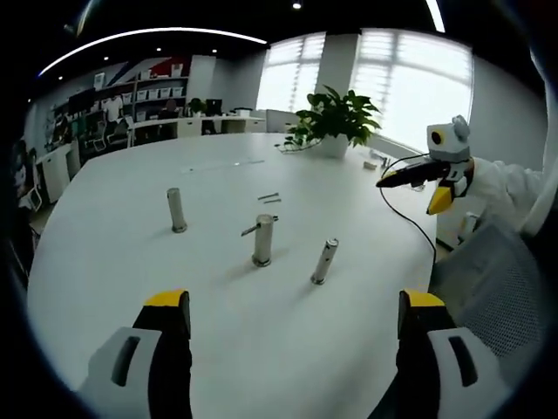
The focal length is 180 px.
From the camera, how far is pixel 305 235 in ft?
0.962

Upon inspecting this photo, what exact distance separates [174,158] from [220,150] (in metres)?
0.192

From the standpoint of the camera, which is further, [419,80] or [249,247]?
[419,80]

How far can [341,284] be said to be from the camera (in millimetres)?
216

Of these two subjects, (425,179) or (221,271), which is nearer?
(221,271)

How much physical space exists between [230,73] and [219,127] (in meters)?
2.147

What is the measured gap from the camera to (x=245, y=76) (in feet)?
12.215

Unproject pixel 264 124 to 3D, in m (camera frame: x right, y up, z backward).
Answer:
(-0.473, 1.592, -3.030)

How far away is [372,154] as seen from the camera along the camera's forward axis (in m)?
1.227

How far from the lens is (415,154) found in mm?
1825

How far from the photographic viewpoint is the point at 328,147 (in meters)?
0.850

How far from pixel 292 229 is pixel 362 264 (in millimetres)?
124

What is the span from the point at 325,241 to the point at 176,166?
47.3 centimetres

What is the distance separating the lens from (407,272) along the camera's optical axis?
24.6cm

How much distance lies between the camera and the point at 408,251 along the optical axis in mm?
296

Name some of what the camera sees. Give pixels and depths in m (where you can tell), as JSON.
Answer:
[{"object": "pins", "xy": [323, 260], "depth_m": 0.193}, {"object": "grey mesh chair", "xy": [501, 298]}]

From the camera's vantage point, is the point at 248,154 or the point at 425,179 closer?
the point at 425,179

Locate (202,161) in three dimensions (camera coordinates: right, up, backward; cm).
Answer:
(-27.9, 16.2, -52.2)
